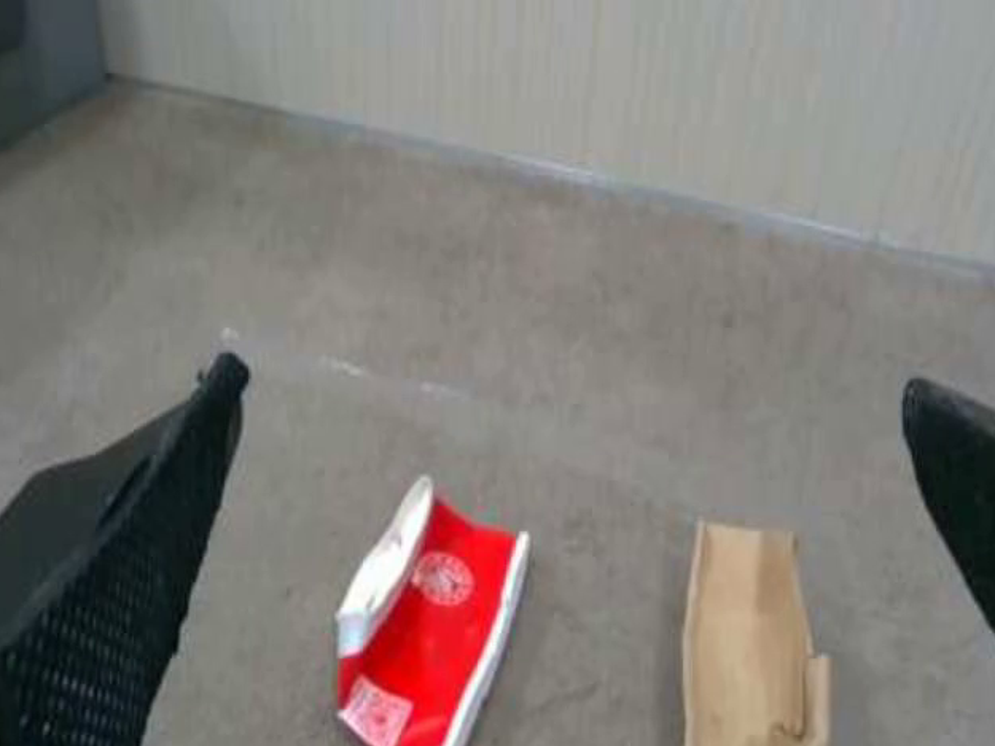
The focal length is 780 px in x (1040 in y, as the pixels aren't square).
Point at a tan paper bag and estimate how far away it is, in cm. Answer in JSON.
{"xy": [747, 711], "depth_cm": 43.9}
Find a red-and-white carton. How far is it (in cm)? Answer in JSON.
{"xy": [437, 643], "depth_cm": 47.9}
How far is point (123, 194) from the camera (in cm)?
87.4
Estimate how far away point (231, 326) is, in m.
0.72
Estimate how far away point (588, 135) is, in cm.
98.8
